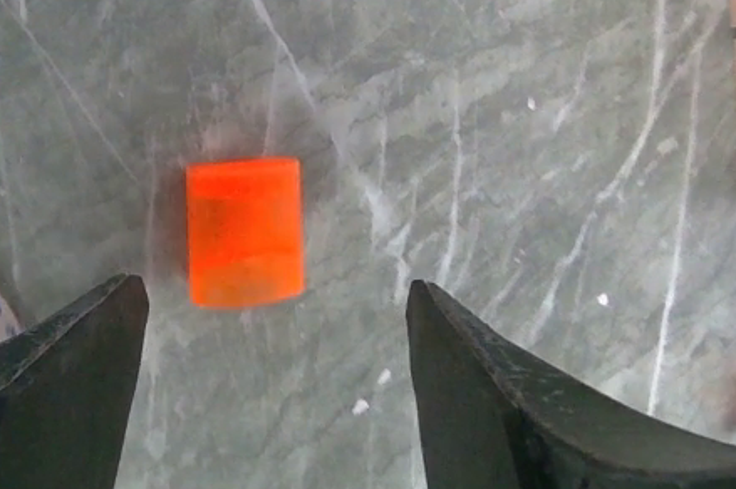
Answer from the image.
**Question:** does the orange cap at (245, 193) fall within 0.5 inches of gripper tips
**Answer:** no

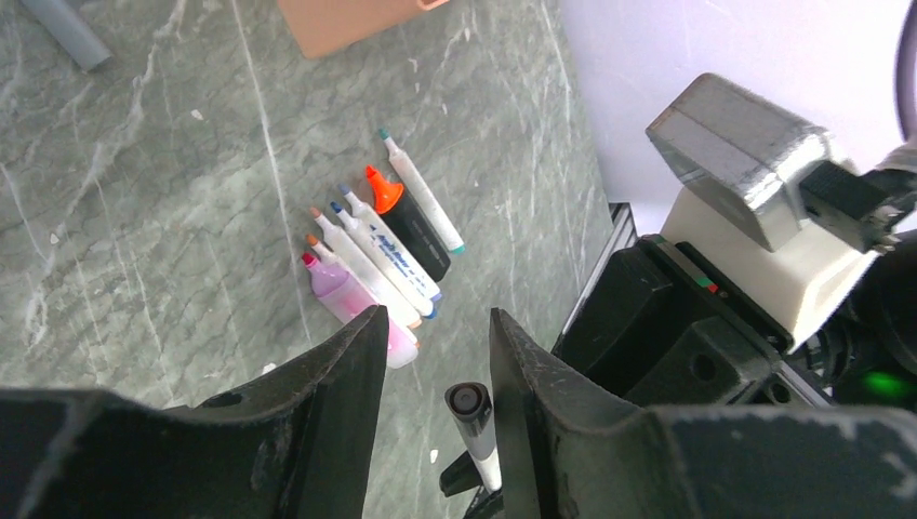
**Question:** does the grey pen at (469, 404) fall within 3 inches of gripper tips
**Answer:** yes

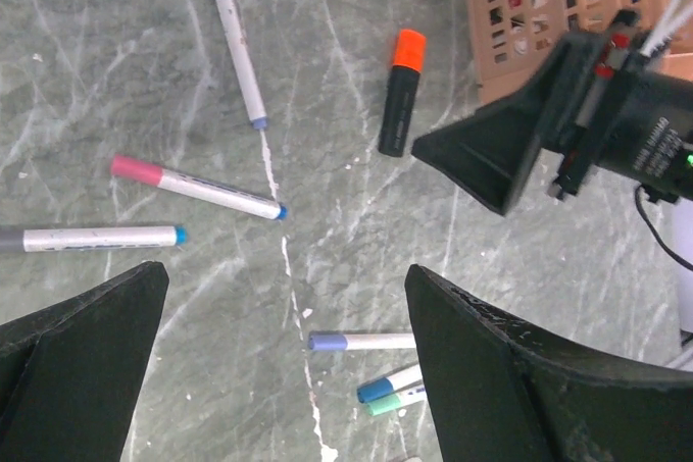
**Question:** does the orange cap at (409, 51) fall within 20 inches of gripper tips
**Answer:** yes

